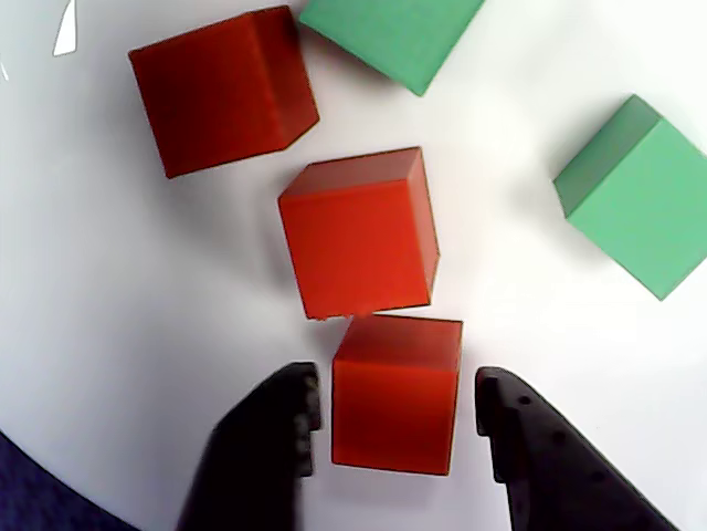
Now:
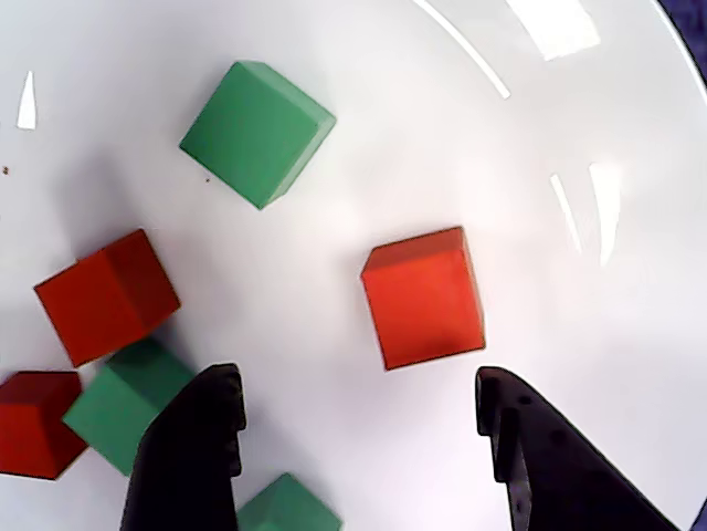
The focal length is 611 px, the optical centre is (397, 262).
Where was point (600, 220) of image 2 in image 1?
out of view
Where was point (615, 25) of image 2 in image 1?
out of view
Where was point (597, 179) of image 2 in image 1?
out of view
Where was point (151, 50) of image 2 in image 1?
out of view
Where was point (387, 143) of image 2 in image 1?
out of view
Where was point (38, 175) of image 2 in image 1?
out of view
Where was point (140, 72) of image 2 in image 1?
out of view
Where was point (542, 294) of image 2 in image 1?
out of view
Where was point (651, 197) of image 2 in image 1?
out of view
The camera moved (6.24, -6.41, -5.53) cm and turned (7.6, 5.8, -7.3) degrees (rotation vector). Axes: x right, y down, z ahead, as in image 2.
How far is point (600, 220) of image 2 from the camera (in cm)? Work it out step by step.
Match in image 1: out of view, so can't triangulate
Estimated depth ≈ 13.9 cm
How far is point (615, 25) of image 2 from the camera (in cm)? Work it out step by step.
Match in image 1: out of view, so can't triangulate
Estimated depth ≈ 13.0 cm
